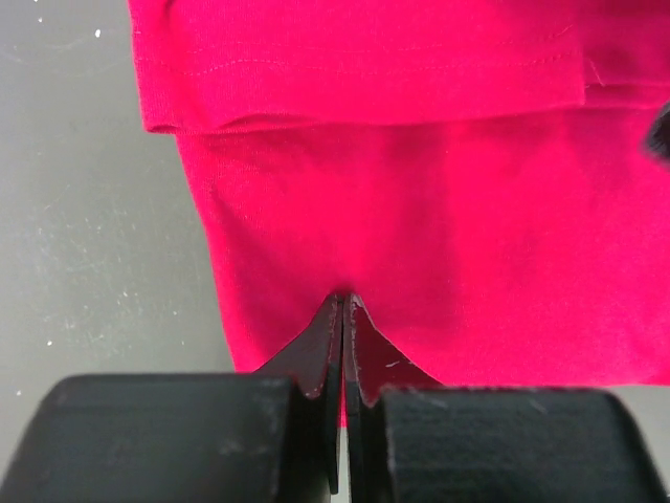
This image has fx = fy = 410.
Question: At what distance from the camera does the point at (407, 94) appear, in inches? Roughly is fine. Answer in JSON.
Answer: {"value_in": 5}

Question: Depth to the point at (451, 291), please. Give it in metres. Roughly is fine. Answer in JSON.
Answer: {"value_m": 0.14}

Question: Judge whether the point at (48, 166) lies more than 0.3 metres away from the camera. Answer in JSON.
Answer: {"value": false}

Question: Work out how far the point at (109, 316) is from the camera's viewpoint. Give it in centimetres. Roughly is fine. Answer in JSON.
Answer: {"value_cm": 15}

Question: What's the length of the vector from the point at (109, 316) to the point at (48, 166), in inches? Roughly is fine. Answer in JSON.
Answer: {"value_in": 2}

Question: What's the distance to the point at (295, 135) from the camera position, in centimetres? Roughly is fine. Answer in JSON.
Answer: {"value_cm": 13}

